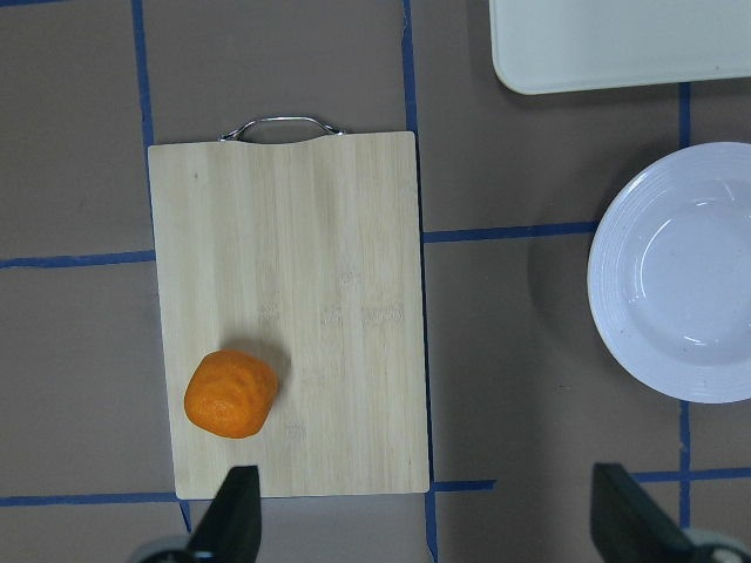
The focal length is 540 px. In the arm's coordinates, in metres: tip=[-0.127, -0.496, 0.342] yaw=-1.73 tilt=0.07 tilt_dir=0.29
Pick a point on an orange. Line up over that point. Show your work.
Orange: at (232, 387)
Where the gripper would land: (406, 327)
Offset right in the picture ≈ -0.141 m
Offset up in the picture ≈ -0.037 m
Picture right, in the arm's axes = (cos(yaw), sin(yaw)) = (cos(-1.73), sin(-1.73)) = (-0.159, -0.987)
Picture up, in the arm's axes = (-sin(yaw), cos(yaw)) = (0.987, -0.159)
Move = offset right · picture right + offset up · picture up = -0.141 · (-0.159, -0.987) + (-0.037) · (0.987, -0.159) = (-0.014, 0.145) m
Target = tip + move = (-0.127, -0.496) + (-0.014, 0.145) = (-0.141, -0.351) m
Length of the move = √((-0.014)² + 0.145²) = 0.146 m
Already lined up (within 0.02 m)? 0.146 ≥ 0.02, so no
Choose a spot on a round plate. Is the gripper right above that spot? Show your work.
Round plate: at (669, 280)
Where the gripper would land: (406, 327)
Offset right in the picture ≈ 0.238 m
Offset up in the picture ≈ 0.037 m
Picture right, in the arm's axes = (cos(yaw), sin(yaw)) = (cos(-1.73), sin(-1.73)) = (-0.159, -0.987)
Picture up, in the arm's axes = (-sin(yaw), cos(yaw)) = (0.987, -0.159)
Move = offset right · picture right + offset up · picture up = 0.238 · (-0.159, -0.987) + 0.037 · (0.987, -0.159) = (-0.001, -0.241) m
Target = tip + move = (-0.127, -0.496) + (-0.001, -0.241) = (-0.128, -0.737) m
Length of the move = √((-0.001)² + (-0.241)²) = 0.241 m
Lined up (within 0.02 m)? 0.241 ≥ 0.02, so no
